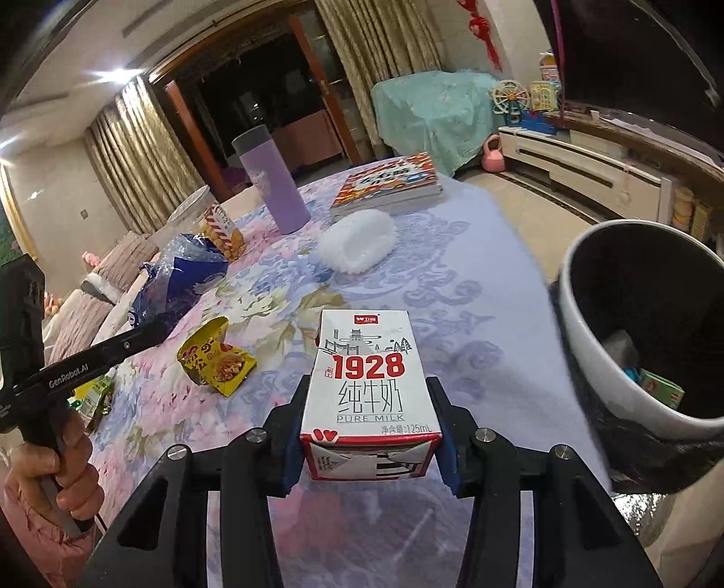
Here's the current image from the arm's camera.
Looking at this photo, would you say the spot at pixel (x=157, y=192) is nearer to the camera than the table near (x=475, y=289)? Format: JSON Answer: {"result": false}
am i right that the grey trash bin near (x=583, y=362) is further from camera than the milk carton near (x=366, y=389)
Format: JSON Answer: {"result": true}
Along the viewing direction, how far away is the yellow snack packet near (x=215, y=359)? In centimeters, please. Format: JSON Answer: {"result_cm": 21.1}
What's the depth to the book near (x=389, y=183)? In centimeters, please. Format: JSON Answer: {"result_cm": 38.6}
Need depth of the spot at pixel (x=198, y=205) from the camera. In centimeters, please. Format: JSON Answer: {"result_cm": 39.3}
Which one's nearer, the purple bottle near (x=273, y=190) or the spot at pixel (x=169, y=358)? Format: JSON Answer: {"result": "spot at pixel (x=169, y=358)"}
